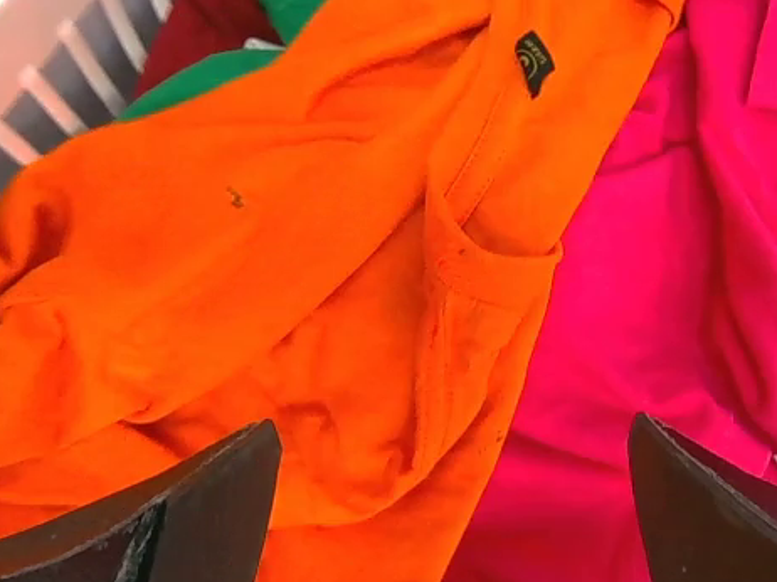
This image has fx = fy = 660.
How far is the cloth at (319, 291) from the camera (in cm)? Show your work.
Actual span ≈ 20.1 cm
Endpoints: (26, 171), (523, 376)
Span in pixels = √((523 − 26)² + (376 − 171)²) = 538 px
Distance from the camera = focal length × actual span ÷ span in pixels = 660 × 20.1 ÷ 538 = 24.7 cm
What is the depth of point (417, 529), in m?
0.23
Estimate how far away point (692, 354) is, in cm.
26.1
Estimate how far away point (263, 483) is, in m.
0.14
